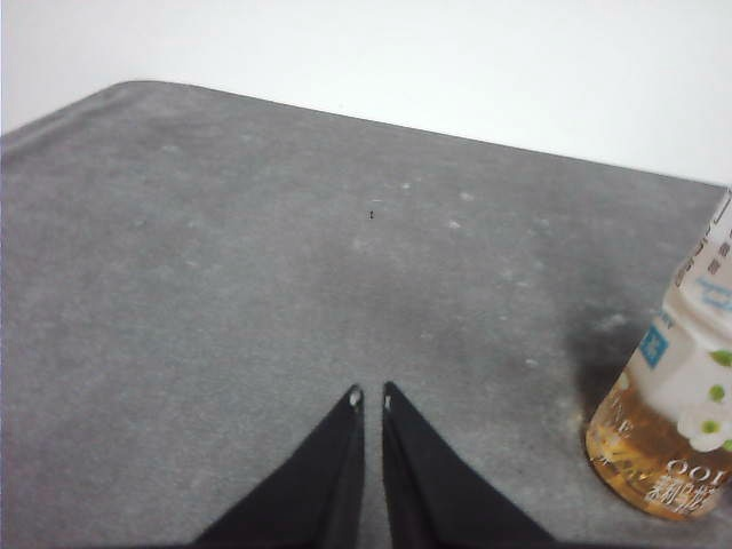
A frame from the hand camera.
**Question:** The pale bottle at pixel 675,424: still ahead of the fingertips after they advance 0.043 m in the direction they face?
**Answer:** yes

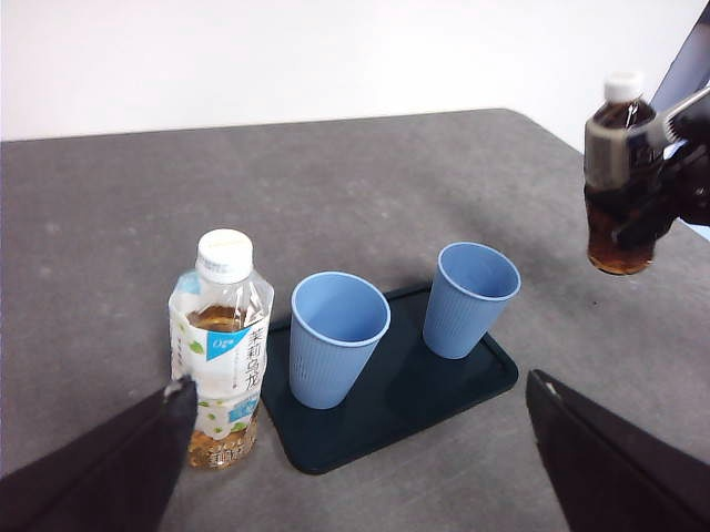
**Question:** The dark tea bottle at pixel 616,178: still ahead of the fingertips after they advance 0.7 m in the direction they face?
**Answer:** no

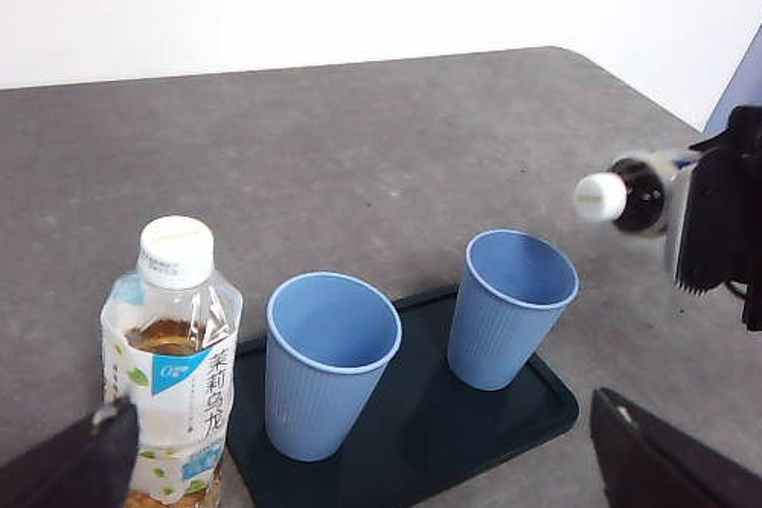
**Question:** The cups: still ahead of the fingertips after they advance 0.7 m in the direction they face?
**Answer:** no

